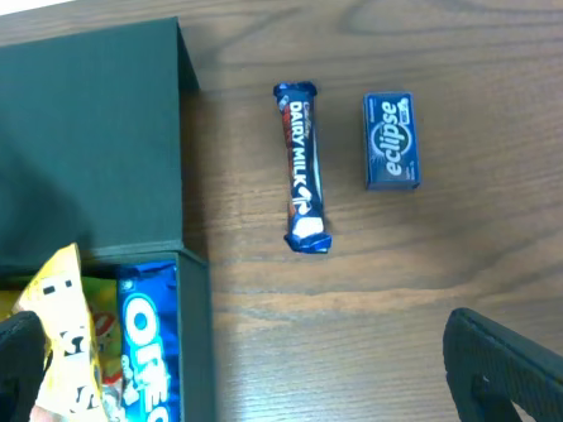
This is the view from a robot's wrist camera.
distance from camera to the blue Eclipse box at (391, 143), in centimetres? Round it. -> roughly 32 centimetres
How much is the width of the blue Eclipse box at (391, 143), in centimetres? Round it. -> roughly 4 centimetres
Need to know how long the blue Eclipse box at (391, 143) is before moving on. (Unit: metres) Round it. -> roughly 0.08 metres
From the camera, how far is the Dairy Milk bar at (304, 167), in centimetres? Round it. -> roughly 32 centimetres
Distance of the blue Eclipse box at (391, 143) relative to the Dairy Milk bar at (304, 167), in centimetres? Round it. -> roughly 7 centimetres
